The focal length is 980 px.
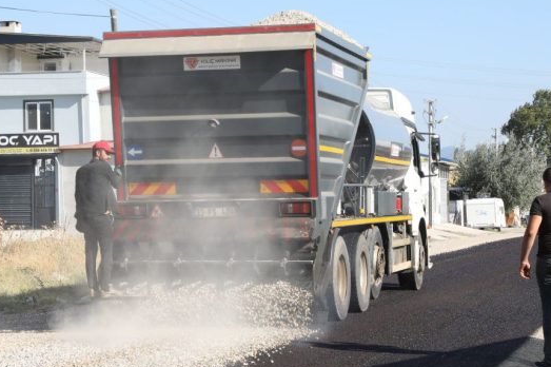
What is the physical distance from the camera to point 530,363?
9.24 meters

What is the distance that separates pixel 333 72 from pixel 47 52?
146 ft

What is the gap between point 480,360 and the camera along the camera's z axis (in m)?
9.38

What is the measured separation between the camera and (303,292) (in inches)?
444

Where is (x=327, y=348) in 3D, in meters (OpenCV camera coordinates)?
(0.53, 1.68, 10.00)

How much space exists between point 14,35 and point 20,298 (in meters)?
38.1

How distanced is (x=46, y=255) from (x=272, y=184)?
975 centimetres

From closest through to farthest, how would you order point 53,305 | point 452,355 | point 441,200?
point 452,355 → point 53,305 → point 441,200

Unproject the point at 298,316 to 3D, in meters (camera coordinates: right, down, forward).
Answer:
(0.27, 1.55, 11.43)

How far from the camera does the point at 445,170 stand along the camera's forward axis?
76.4 meters

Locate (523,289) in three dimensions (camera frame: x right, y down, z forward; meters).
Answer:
(4.32, 1.85, 17.14)

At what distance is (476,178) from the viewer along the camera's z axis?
7986 cm

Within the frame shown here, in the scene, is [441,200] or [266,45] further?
[441,200]

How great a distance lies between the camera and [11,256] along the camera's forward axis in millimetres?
19263

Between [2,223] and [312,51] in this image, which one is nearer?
[312,51]

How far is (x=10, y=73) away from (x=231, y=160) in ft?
124

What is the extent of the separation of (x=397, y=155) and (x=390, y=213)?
1.14 m

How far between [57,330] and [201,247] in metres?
1.96

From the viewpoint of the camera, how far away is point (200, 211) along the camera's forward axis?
11.5m

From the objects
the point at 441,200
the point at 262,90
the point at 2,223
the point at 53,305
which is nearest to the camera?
the point at 262,90

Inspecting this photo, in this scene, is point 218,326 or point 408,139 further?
point 408,139

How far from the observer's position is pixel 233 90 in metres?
11.4

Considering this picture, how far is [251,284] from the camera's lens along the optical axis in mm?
11371
